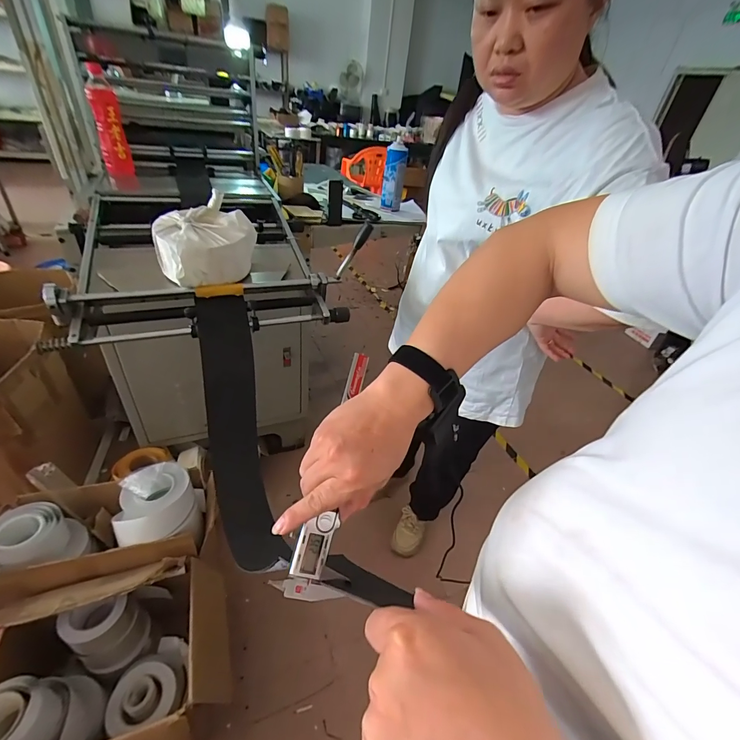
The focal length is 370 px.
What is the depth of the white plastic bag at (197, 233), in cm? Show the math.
Edge pixels: (152, 237), (256, 237)
Physical size ≈ 18.6 cm
Size in the image = 256 − 152 = 104 px
Depth = focal length × physical size ÷ size in the image = 370 × 18.6 ÷ 104 = 66.2 cm
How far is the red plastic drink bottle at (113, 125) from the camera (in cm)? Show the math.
Edge pixels: (92, 61), (126, 189)
Physical size ≈ 33.2 cm
Size in the image = √((126 − 92)² + (189 − 61)²) = 132 px
Depth = focal length × physical size ÷ size in the image = 370 × 33.2 ÷ 132 = 93.1 cm
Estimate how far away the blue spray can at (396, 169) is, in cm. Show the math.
Edge pixels: (400, 136), (389, 210)
Physical size ≈ 22.7 cm
Size in the image = √((400 − 389)² + (210 − 136)²) = 75 px
Depth = focal length × physical size ÷ size in the image = 370 × 22.7 ÷ 75 = 112.0 cm
